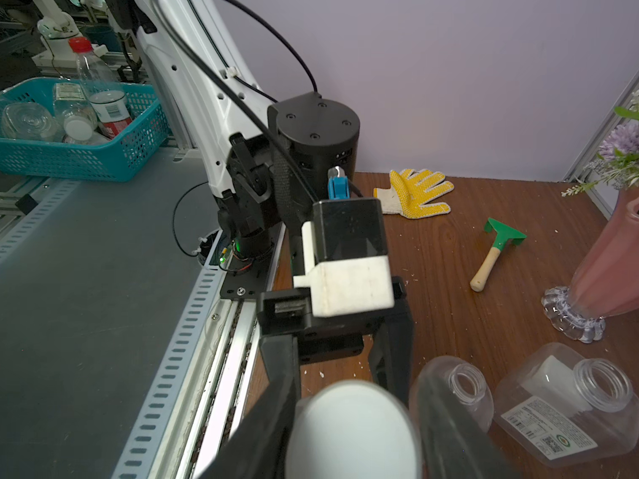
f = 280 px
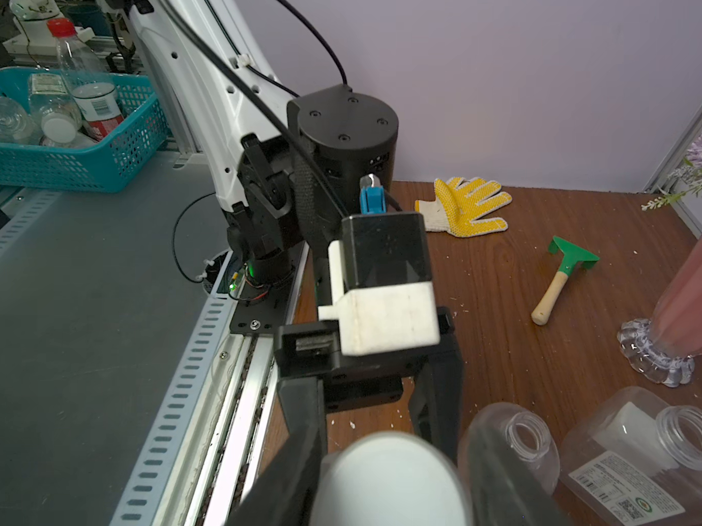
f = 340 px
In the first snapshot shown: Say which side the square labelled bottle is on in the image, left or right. Right
